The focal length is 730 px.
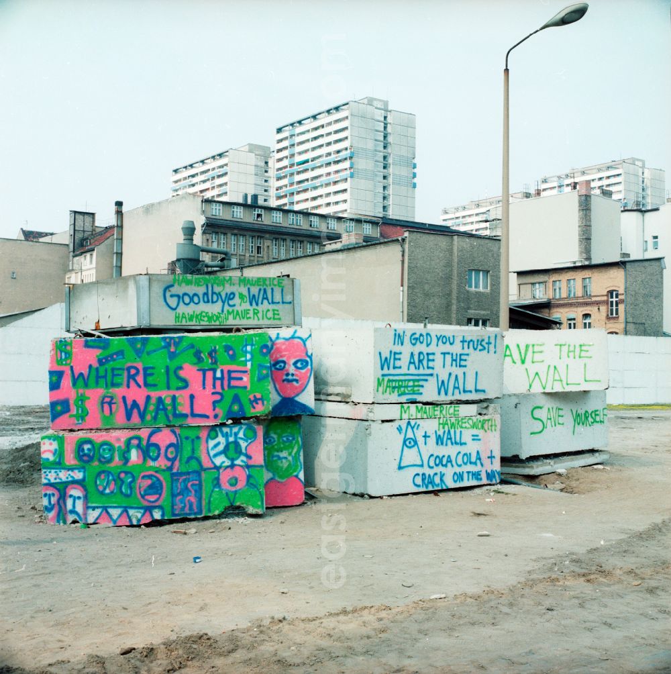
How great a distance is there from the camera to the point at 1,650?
155 inches

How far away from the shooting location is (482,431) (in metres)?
9.37

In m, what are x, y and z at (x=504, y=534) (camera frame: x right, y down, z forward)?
(1.60, 1.86, 6.95)

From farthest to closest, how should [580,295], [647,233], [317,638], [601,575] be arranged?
1. [647,233]
2. [580,295]
3. [601,575]
4. [317,638]

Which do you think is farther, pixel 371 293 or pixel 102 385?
pixel 371 293

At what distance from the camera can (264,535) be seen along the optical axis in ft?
22.4

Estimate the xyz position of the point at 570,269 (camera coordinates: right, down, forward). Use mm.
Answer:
(16302, -4688, 51062)

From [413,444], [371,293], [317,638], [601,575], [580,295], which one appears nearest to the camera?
[317,638]

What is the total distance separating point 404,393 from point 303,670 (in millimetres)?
5233

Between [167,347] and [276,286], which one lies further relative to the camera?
[276,286]

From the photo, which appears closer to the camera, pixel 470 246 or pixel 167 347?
pixel 167 347

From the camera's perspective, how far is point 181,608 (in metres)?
4.65

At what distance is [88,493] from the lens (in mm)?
7227

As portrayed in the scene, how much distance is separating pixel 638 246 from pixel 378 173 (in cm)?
2712

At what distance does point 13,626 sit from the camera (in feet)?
14.1

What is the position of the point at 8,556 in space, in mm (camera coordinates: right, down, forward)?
(-2644, 1771, 5938)

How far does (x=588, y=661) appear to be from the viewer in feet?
12.4

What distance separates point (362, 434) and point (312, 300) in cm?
2746

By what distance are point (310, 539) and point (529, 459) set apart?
482 cm

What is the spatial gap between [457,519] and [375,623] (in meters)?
3.38

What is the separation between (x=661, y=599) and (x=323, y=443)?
4.68 m

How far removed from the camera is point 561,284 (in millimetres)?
51969

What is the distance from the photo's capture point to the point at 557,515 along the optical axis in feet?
25.9
